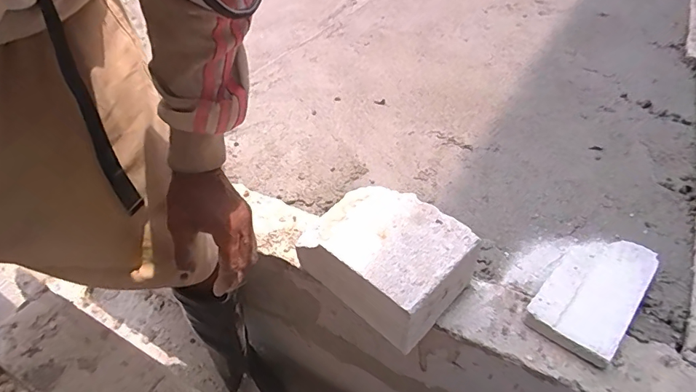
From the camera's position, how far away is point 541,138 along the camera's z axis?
0.85 metres

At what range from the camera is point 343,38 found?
126.4cm

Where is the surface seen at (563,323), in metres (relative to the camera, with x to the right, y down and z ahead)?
(0.259, 0.153, 0.509)

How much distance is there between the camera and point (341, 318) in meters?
0.67

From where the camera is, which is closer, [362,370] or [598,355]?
[598,355]

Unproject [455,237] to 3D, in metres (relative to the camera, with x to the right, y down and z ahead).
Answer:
(0.129, 0.050, 0.510)

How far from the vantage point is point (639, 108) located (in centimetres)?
91.4

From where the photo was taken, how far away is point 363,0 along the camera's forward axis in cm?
151.6

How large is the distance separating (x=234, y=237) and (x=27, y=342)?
0.34 m

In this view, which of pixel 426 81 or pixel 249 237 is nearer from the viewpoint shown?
pixel 249 237

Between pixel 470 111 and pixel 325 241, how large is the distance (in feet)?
1.86

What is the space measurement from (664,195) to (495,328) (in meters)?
0.42

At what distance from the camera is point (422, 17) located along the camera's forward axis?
53.22 inches

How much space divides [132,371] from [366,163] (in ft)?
1.64

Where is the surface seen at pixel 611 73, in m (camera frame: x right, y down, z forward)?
(0.643, -0.298, 1.035)

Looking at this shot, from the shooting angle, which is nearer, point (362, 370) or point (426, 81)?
point (362, 370)

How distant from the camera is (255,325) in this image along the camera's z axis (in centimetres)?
88.8

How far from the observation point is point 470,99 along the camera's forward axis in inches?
38.31

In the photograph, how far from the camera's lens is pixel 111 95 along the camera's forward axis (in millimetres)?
456

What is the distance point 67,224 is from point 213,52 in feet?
0.84

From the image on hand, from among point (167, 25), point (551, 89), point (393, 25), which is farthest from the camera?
point (393, 25)

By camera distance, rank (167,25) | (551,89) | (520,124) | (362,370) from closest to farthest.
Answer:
(167,25), (362,370), (520,124), (551,89)

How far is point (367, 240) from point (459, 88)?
0.64 meters
